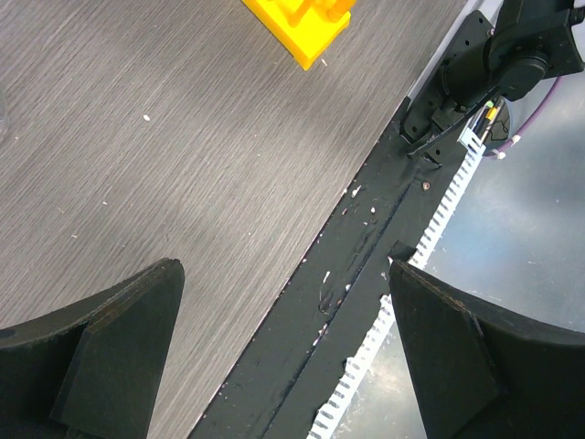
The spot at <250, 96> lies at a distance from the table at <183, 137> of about 7.6 centimeters.
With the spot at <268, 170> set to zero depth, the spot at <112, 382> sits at -25.6 centimeters.
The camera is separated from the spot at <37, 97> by 27.8 centimeters.
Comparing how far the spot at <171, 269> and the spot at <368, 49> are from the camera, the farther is the spot at <368, 49>.
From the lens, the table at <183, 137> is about 31.7 centimeters away.
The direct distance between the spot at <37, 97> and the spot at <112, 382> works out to 28.0 centimeters.
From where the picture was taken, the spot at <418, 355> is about 11.6 centimeters away.
